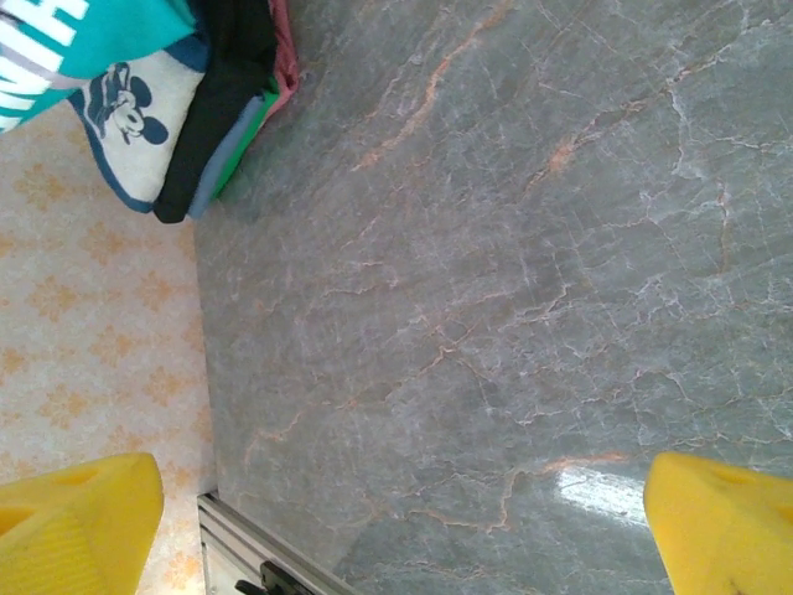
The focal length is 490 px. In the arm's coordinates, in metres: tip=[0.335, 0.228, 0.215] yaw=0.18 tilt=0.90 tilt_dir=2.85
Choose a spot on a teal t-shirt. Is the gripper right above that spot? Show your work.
Teal t-shirt: pixel (58, 44)
Where the gripper would land: (714, 343)
Error right in the image ≈ -0.242 m
Error up in the image ≈ 0.148 m
Image right, in the arm's axes = (cos(yaw), sin(yaw)) = (cos(0.18), sin(0.18)) = (0.984, 0.179)
Image up, in the arm's axes = (-sin(yaw), cos(yaw)) = (-0.179, 0.984)
Move = error right * image right + error up * image up = -0.242 * (0.984, 0.179) + 0.148 * (-0.179, 0.984) = (-0.265, 0.102) m
New position = tip + move = (0.335, 0.228) + (-0.265, 0.102) = (0.070, 0.330) m
Distance to move = sqrt((-0.265)^2 + 0.102^2) = 0.284 m
Lined up (within 0.02 m)? 0.284 >= 0.02, so no
